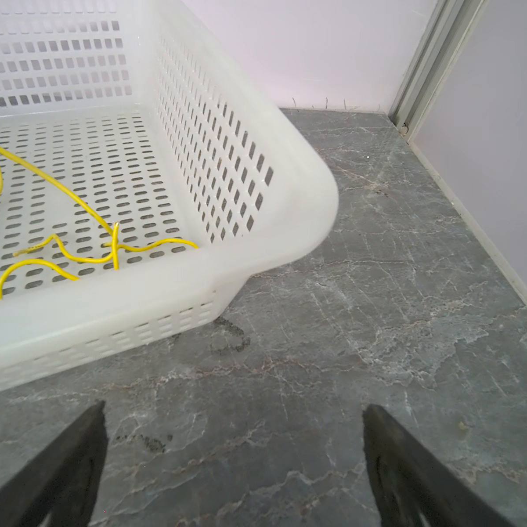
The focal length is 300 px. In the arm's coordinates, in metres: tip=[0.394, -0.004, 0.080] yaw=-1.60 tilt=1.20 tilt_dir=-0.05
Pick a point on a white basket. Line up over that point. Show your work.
White basket: pixel (107, 88)
Going straight down, the gripper lands at: (224, 462)
Offset right in the picture ~ -0.133 m
Offset up in the picture ~ 0.318 m
Picture right, in the arm's axes = (cos(yaw), sin(yaw)) = (cos(-1.60), sin(-1.60)) = (-0.029, -1.000)
Picture up, in the arm's axes = (-sin(yaw), cos(yaw)) = (1.000, -0.029)
Move = offset right * picture right + offset up * picture up = -0.133 * (-0.029, -1.000) + 0.318 * (1.000, -0.029) = (0.322, 0.124) m
Target = tip + move = (0.394, -0.004) + (0.322, 0.124) = (0.716, 0.120) m
Distance to move = sqrt(0.322**2 + 0.124**2) = 0.345 m
Lined up before the move (within 0.02 m)? 0.345 >= 0.02, so no
